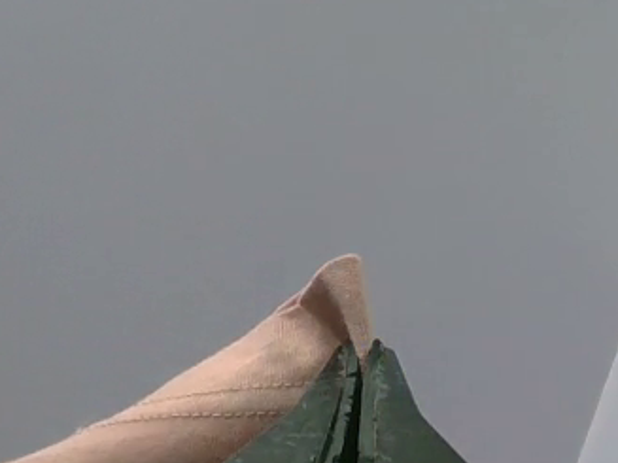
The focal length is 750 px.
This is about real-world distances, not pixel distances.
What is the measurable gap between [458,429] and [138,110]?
16.63 inches

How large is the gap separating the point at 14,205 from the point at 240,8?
0.895 ft

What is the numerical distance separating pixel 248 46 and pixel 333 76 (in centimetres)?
7.9

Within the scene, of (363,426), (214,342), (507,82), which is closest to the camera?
(363,426)

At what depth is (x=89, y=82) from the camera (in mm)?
691

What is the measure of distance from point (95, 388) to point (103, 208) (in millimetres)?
171

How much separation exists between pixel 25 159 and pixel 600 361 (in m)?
0.570

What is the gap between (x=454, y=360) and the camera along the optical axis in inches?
27.53

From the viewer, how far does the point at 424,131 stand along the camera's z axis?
0.673m

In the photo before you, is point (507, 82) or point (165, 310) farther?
point (165, 310)

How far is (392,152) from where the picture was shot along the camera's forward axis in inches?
26.65

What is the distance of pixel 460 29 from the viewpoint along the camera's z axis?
2.164 ft

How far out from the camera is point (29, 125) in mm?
700

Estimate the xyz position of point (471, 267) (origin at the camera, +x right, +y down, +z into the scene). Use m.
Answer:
(0.153, 0.034, 0.687)

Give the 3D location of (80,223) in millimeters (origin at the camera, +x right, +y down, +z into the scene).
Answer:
(-208, -6, 709)

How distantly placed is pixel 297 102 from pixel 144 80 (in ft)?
0.449

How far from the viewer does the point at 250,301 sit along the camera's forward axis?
706 millimetres

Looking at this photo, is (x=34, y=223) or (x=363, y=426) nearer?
(x=363, y=426)

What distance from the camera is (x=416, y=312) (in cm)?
69.6

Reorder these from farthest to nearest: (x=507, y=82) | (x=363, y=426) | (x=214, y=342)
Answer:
(x=214, y=342) → (x=507, y=82) → (x=363, y=426)

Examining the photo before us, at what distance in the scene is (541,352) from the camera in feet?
2.278

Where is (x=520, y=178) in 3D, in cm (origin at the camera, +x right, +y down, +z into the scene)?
(19.5, -4.9, 67.3)
